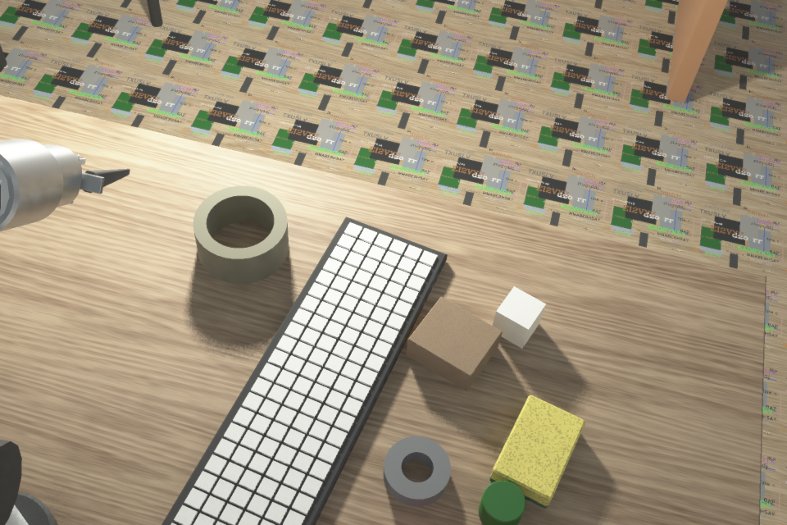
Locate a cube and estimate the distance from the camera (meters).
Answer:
(518, 317), 1.014 meters

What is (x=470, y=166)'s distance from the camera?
2.112m

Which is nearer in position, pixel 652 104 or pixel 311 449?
pixel 311 449

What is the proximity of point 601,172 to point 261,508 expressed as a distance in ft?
4.702

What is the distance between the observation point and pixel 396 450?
36.89 inches

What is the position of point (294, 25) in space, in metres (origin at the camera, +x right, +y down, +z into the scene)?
(-0.248, -0.593, 2.357)

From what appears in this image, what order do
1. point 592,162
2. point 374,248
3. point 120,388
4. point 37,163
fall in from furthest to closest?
point 592,162 → point 374,248 → point 120,388 → point 37,163

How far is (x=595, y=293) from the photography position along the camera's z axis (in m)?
1.087

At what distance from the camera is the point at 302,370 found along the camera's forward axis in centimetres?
98.7

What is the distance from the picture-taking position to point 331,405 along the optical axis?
96.6 centimetres

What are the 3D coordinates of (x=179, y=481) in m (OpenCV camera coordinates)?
(-0.210, 0.215, 0.925)

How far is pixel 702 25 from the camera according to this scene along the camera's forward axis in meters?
2.088

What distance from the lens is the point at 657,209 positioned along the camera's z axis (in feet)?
6.790

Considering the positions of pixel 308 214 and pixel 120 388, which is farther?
pixel 308 214

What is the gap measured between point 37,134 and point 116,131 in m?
0.096

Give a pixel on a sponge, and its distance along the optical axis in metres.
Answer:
(538, 450), 0.938 metres

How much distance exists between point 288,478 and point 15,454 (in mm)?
264

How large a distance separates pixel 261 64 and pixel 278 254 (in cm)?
131.0

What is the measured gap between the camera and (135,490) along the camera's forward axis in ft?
3.008
